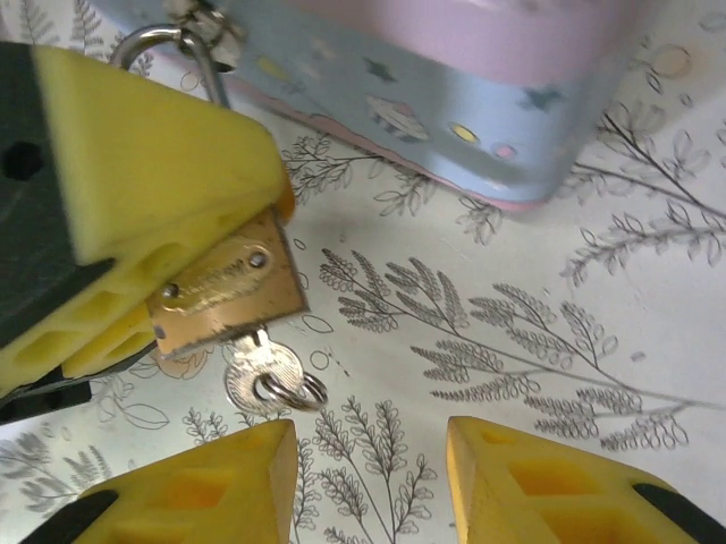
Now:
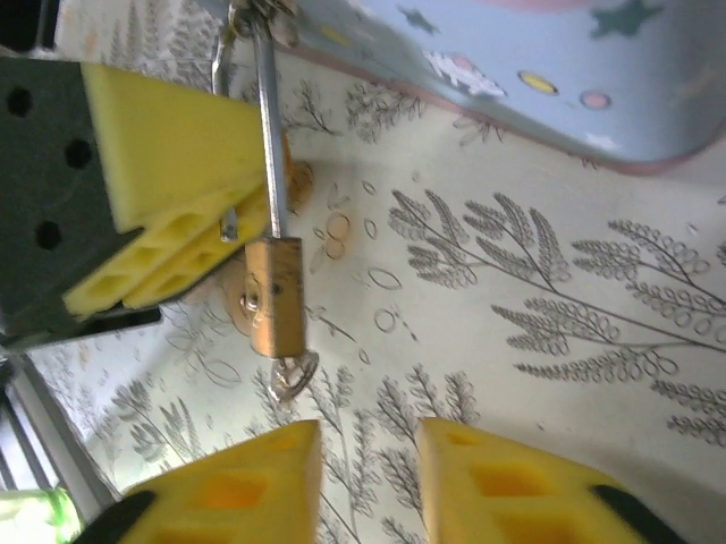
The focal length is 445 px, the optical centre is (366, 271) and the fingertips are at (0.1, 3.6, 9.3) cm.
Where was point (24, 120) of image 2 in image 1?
out of view
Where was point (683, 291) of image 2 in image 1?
[541, 335]
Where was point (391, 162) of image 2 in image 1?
[320, 223]
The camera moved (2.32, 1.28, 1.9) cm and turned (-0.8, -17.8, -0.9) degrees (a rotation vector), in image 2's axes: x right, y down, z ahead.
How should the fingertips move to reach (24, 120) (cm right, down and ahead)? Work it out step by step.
Same point in image 1: out of view, so can't triangulate
Depth ≈ 8.8 cm
Right of the camera = (x − centre x) × depth ÷ focal length = (24 − 366) × 8.8 ÷ 445 = -6.8 cm
Down from the camera = (y − centre y) × depth ÷ focal length = (120 − 271) × 8.8 ÷ 445 = -3.0 cm
Offset = (right, down, depth) − fingertips = (-6.8, -3.0, 8.8) − (0.1, 3.6, 9.3) = (-6.9, -6.6, -0.5) cm
Between the fingers? no
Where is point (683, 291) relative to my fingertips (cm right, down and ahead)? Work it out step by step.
Same point in image 1: (541, 335)
Lens distortion: small
Without the rotation = (541, 335) rotated by (0.8, 17.8, 0.9) degrees = (728, 345)
Shift in y = 345 − 291 = 54 px
Pixels from centre = 345 − 271 = 74 px
Depth = (focal length × move down − pixels from centre × move ahead) ÷ shift = (445 × 1.28 − 74 × 1.9) ÷ 54 = (569.6 − 140.6) ÷ 54 = 429 ÷ 54 = 7.9 cm
Right of the camera = (x − centre x) × depth ÷ focal length = (683 − 366) × 7.9 ÷ 445 = 5.6 cm
Down from the camera = (y − centre y) × depth ÷ focal length = (291 − 271) × 7.9 ÷ 445 = 0.4 cm
Offset = (right, down, depth) − fingertips = (5.6, 0.4, 7.9) − (0.1, 3.6, 9.3) = (5.5, -3.2, -1.4) cm
Between the fingers? no
